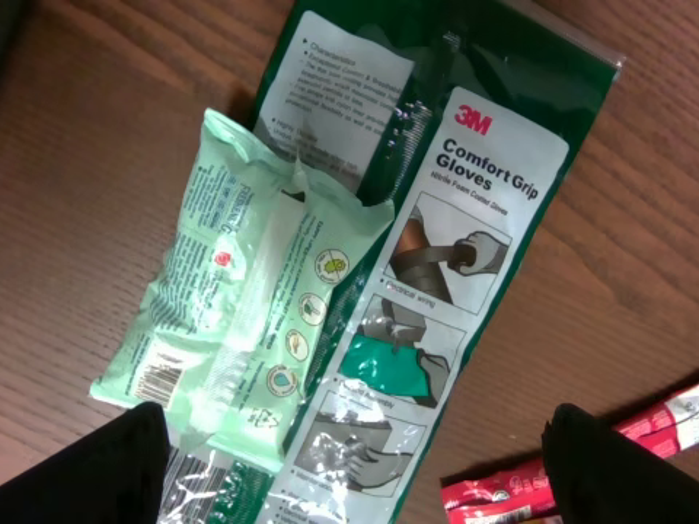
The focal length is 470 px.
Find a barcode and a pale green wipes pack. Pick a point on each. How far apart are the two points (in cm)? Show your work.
Barcode: pixel (160, 377), depth ≈ 18.4 cm
Pale green wipes pack: pixel (277, 235), depth ≈ 17.5 cm
Offset across the image ≈ 7.3 cm
Depth offset = 18.4 − 17.5 = 0.9 cm
Straight-line distance = √(offset across the image² + depth offset²) = √(7.3² + 0.9²) = 7.4 cm
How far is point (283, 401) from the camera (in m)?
0.193
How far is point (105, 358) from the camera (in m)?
0.213
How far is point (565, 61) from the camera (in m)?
0.206
